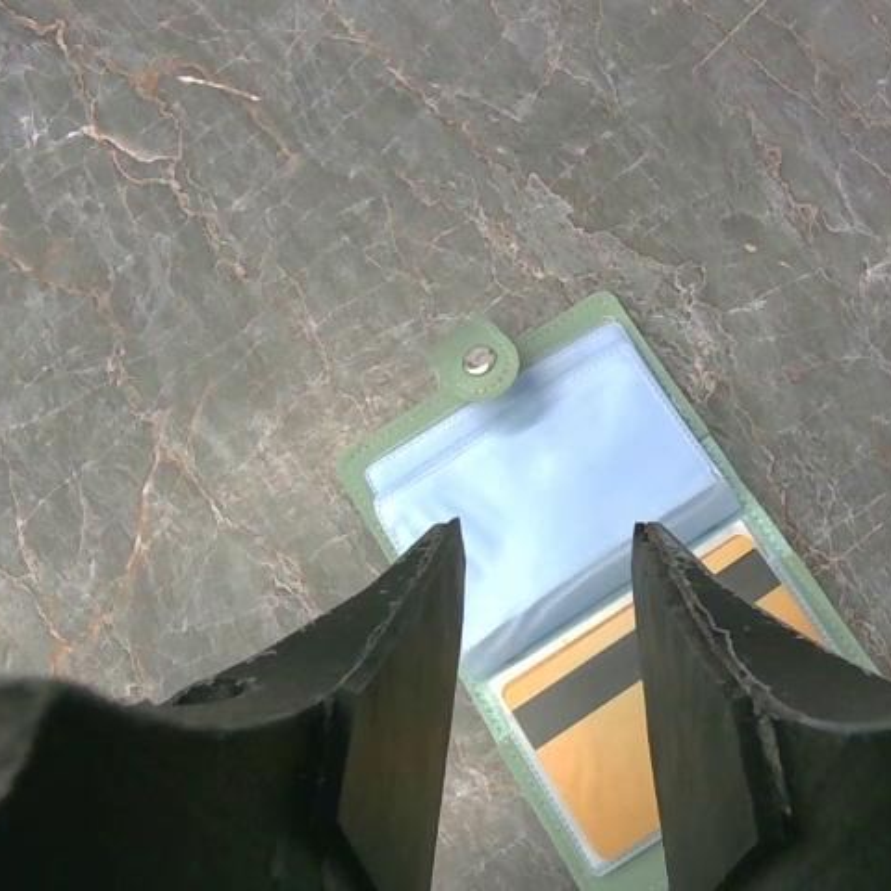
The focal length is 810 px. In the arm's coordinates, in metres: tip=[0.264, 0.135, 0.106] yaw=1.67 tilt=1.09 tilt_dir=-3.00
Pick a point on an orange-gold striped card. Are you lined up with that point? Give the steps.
Orange-gold striped card: pixel (572, 695)
Spot straight below the gripper: (570, 566)
Offset right in the picture ≈ 0.000 m
Offset up in the picture ≈ -0.036 m
Picture right, in the arm's axes = (cos(yaw), sin(yaw)) = (cos(1.67), sin(1.67)) = (-0.099, 0.995)
Picture up, in the arm's axes = (-sin(yaw), cos(yaw)) = (-0.995, -0.099)
Move = offset right · picture right + offset up · picture up = 0.000 · (-0.099, 0.995) + (-0.036) · (-0.995, -0.099) = (0.036, 0.004) m
New position = tip + move = (0.264, 0.135) + (0.036, 0.004) = (0.300, 0.139) m
Length of the move = √(0.036² + 0.004²) = 0.036 m
Lined up (within 0.02 m)? 0.036 ≥ 0.02, so no
